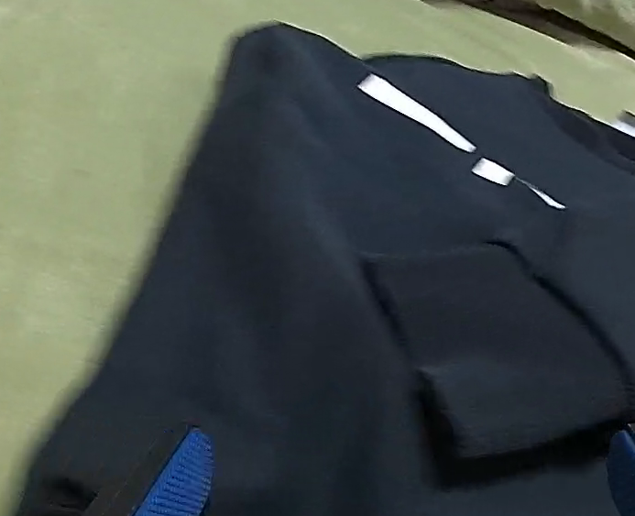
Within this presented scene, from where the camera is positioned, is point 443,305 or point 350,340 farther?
point 443,305

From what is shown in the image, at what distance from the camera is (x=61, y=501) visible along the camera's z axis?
121 mm

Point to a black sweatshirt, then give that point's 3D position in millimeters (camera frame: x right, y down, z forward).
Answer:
(330,301), at (4, 13, 170)

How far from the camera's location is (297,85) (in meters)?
0.236

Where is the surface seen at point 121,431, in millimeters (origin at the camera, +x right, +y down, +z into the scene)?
(-53, 45, 139)

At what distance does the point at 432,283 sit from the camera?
19.6 cm

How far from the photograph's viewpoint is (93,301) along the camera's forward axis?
0.618 feet

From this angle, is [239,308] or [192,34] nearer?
[239,308]

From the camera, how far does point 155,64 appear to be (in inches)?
11.98

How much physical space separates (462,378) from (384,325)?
3.0cm

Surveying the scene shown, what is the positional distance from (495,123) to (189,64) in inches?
7.12

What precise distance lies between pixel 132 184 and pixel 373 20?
258 millimetres

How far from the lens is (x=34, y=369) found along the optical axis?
165 mm

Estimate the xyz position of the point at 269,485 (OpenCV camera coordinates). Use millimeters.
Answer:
(-14, 60, 142)

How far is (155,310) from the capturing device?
0.171m

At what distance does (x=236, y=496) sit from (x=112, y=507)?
59 millimetres

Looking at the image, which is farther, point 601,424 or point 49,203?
point 49,203

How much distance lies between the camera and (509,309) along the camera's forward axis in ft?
0.625
